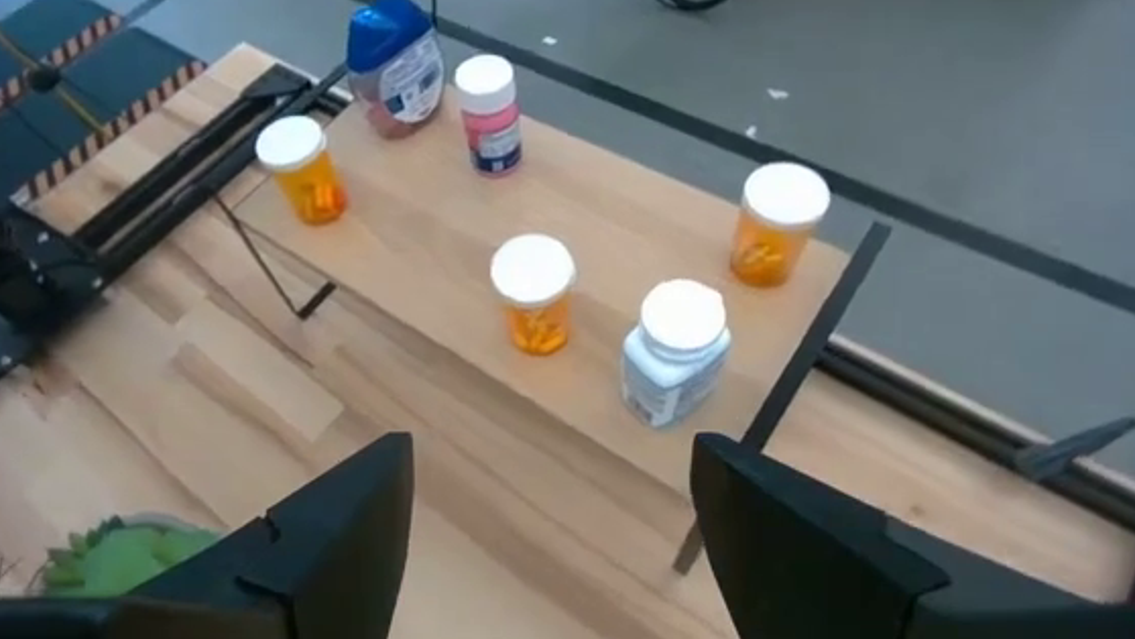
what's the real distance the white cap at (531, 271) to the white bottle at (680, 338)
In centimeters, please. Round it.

Best guess: 9 cm.

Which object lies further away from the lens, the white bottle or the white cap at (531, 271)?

The white cap is further away.

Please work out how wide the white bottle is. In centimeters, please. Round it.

5 cm, roughly.

